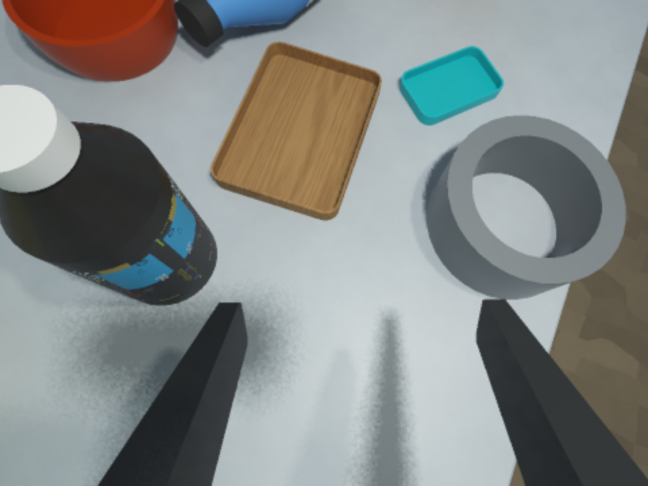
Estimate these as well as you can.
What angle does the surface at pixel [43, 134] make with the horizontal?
1 deg
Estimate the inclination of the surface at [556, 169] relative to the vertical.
0 deg
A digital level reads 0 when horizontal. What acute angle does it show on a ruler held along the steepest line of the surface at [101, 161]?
59 deg
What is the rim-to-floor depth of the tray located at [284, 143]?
0.011 metres
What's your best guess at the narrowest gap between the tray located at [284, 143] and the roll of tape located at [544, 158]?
0.055 metres
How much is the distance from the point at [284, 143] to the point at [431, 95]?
0.115 metres
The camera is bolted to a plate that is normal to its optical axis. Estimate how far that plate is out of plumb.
72 deg
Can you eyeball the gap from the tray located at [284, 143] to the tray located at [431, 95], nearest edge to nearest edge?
0.015 metres
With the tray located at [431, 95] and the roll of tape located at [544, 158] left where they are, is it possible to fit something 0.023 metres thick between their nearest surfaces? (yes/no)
Yes
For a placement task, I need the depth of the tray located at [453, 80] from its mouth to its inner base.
0.008 metres
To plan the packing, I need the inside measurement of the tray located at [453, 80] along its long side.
0.067 metres
